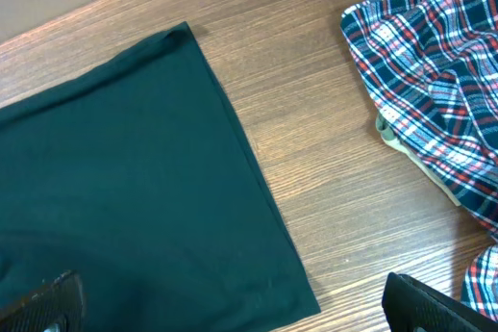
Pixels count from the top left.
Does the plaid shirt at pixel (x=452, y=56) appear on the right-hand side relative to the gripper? Yes
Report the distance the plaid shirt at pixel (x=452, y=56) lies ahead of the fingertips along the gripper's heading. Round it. 0.32m
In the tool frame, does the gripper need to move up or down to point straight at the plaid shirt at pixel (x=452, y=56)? Up
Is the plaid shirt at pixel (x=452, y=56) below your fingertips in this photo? No
